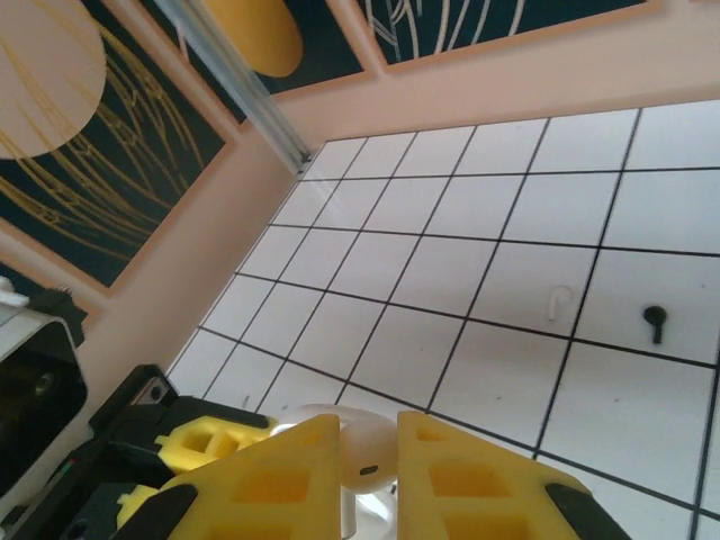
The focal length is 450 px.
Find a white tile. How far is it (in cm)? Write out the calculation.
Pixel: (628, 411)
Edge pixels: (616, 476), (641, 356)
Size in pixels = √((641 − 616)² + (476 − 356)²) = 123 px
Real size ≈ 9.4 cm
Depth = focal length × real size / size in pixels = 450 × 9.4 / 123 = 34.4 cm
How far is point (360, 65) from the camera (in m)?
0.639
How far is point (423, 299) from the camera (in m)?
0.486
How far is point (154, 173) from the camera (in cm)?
67.9
